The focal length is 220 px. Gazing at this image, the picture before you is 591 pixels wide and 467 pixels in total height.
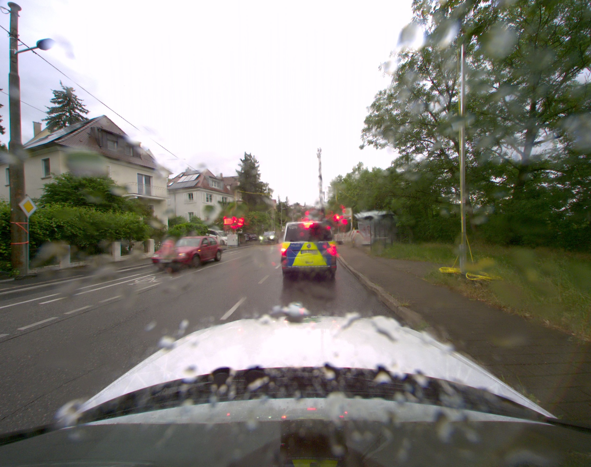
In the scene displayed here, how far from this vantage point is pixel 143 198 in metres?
22.0

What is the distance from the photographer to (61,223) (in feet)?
30.2

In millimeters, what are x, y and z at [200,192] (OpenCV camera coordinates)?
(-15504, -6123, 34759)

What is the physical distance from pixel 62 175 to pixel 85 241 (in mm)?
6879

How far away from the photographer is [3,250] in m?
7.67

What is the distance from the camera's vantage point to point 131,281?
722 centimetres

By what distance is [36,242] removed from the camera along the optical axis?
29.8ft

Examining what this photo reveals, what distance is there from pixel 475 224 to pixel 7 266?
2229 cm

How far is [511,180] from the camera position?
12950 millimetres

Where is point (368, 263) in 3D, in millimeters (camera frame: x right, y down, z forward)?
(3044, 1383, 9826)

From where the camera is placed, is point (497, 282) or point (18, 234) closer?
point (497, 282)

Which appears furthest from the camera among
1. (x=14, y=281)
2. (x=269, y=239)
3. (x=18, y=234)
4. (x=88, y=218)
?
(x=269, y=239)

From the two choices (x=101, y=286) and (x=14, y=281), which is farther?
(x=14, y=281)

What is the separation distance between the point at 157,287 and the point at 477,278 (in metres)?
7.89

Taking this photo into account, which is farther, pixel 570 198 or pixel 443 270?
pixel 570 198

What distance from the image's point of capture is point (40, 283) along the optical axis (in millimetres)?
6828

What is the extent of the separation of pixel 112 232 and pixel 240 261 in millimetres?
6725

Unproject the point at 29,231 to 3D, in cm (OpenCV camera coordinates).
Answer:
(-975, -4, 798)

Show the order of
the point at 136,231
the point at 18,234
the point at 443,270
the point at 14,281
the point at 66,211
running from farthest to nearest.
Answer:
the point at 136,231 > the point at 66,211 > the point at 18,234 > the point at 14,281 > the point at 443,270

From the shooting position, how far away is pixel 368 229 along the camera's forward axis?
1893 cm

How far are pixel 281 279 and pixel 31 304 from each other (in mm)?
5786

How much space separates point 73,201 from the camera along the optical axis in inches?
519

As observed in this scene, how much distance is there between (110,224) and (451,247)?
18387 mm
